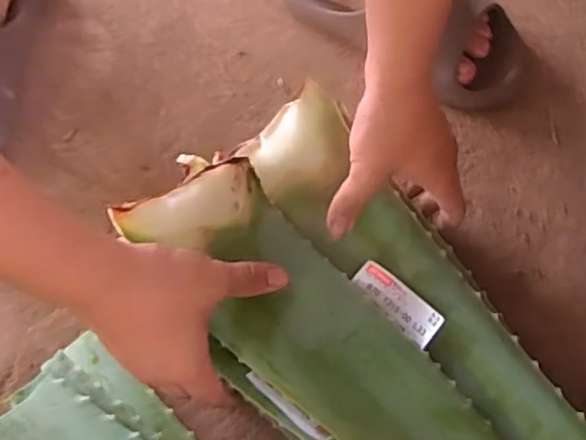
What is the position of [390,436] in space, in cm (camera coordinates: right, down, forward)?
(6.3, 14.0, 38.8)

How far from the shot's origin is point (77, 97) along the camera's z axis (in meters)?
0.66

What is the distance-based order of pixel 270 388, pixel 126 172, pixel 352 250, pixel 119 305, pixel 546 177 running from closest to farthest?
pixel 119 305
pixel 270 388
pixel 352 250
pixel 546 177
pixel 126 172

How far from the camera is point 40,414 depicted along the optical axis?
0.44 metres

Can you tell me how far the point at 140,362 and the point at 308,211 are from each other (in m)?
0.16

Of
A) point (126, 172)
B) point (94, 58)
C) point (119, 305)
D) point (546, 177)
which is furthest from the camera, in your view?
point (94, 58)

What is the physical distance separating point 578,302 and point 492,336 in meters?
0.10

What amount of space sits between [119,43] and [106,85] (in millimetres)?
54

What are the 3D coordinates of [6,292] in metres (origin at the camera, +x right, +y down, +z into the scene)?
(-0.230, 0.063, 0.571)

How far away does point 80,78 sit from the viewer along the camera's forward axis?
2.185 feet

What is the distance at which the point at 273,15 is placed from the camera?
2.181 ft

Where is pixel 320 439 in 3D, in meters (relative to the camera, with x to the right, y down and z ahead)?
(0.019, 0.144, 0.403)

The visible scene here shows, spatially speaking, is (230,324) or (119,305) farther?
(230,324)

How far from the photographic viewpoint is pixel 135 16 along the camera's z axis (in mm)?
696

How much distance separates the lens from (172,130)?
2.036 feet

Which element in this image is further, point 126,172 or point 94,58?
point 94,58

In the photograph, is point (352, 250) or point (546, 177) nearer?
point (352, 250)

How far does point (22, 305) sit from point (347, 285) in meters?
0.28

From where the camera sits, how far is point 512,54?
582 millimetres

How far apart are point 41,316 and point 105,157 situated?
0.15m

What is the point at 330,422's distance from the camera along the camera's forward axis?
401mm

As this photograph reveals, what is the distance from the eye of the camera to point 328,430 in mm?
401

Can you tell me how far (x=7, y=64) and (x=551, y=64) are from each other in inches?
20.41
